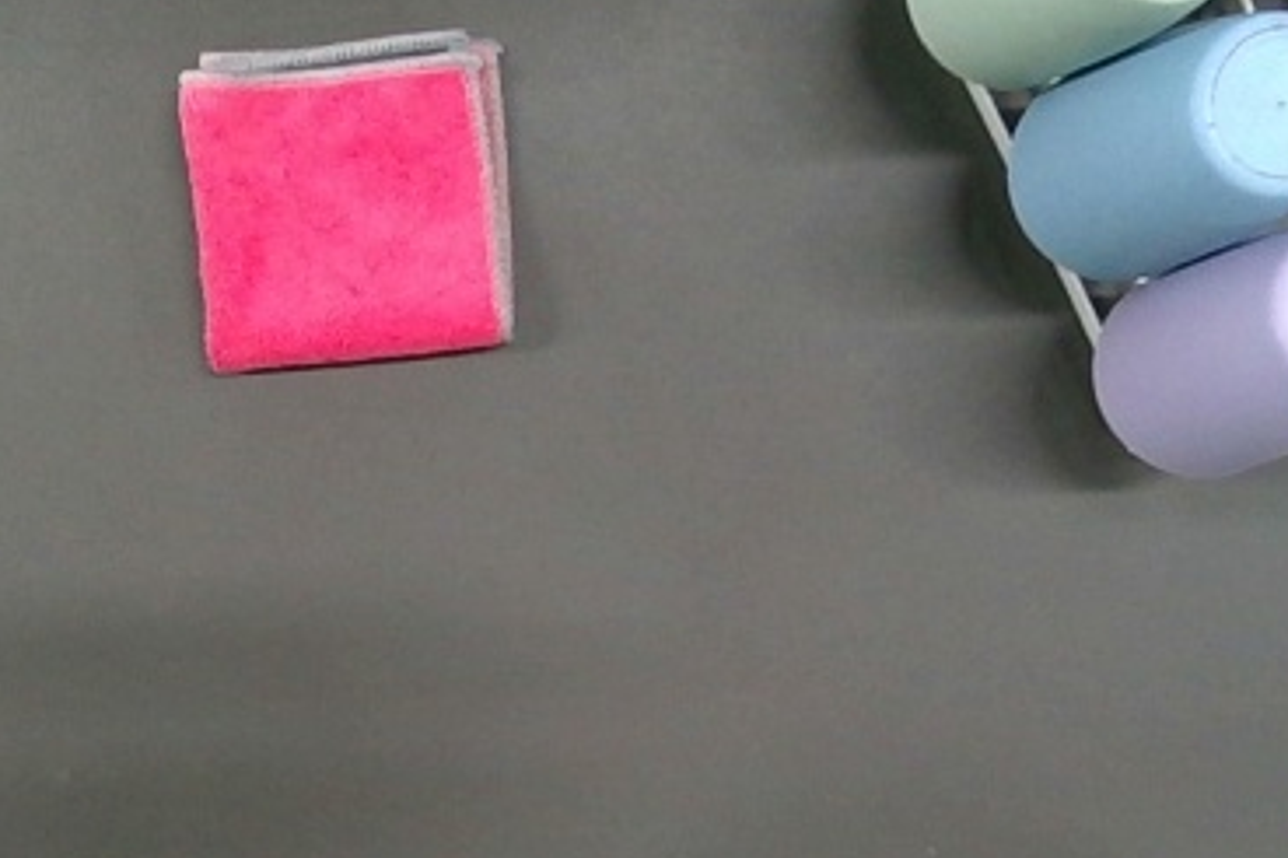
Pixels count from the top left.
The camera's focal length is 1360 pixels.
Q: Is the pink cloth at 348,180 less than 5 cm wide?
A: no
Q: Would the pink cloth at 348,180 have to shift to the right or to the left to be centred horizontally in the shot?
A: right
